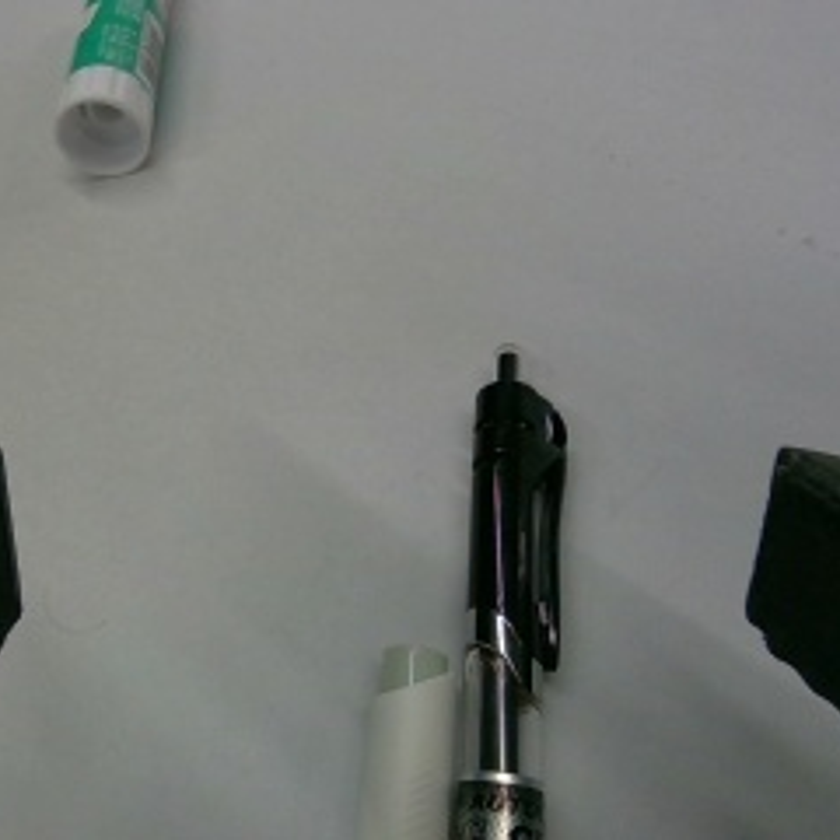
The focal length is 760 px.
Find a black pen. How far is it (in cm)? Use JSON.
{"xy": [519, 425], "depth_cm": 13.6}
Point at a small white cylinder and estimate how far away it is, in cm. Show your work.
Location: (106, 110)
Edges: (67, 78), (157, 91)
Size in the image = sqrt((157 - 67)^2 + (91 - 78)^2) = 91 px
Actual size: about 2.4 cm
Distance from the camera = focal length * actual size / size in the image = 760 * 2.4 / 91 = 20.0 cm
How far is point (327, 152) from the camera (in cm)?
20.2
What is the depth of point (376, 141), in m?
0.200
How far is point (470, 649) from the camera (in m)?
0.118
